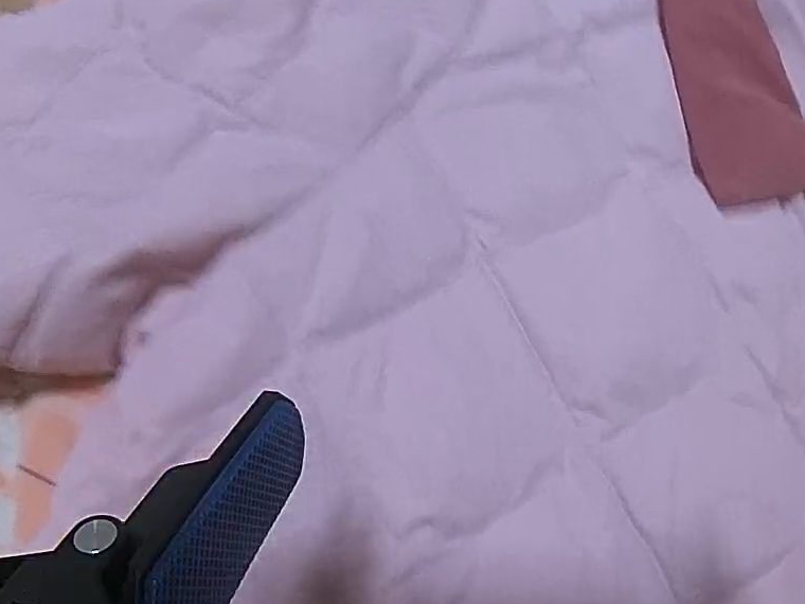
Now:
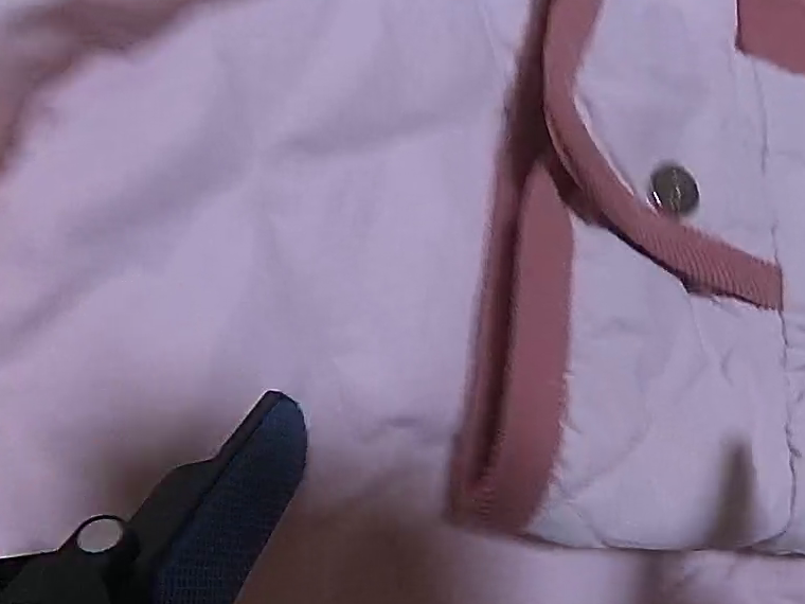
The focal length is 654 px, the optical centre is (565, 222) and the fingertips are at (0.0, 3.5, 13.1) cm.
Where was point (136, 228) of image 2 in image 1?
[213, 409]
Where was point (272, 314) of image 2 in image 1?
[320, 457]
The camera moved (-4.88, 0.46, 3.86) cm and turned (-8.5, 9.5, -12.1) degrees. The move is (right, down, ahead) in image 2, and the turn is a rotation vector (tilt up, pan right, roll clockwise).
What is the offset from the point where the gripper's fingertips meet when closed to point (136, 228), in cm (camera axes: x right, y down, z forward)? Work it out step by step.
Match in image 1: (213, 409)
Lens distortion: too large to triangulate
Estimated depth ≈ 11.5 cm
Right of the camera ≈ -8.9 cm
Down from the camera ≈ 0.1 cm
Offset = (right, down, depth) - fingertips = (-8.9, 0.1, 11.5) - (0.0, 3.5, 13.1) = (-8.9, -3.4, -1.6) cm
Between the fingers? no
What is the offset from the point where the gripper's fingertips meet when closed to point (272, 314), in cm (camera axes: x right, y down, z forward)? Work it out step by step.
Match in image 1: (320, 457)
Lens distortion: too large to triangulate
Estimated depth ≈ 12.8 cm
Right of the camera ≈ -6.2 cm
Down from the camera ≈ 1.9 cm
Offset = (right, down, depth) - fingertips = (-6.2, 1.9, 12.8) - (0.0, 3.5, 13.1) = (-6.2, -1.6, -0.3) cm
Between the fingers? no
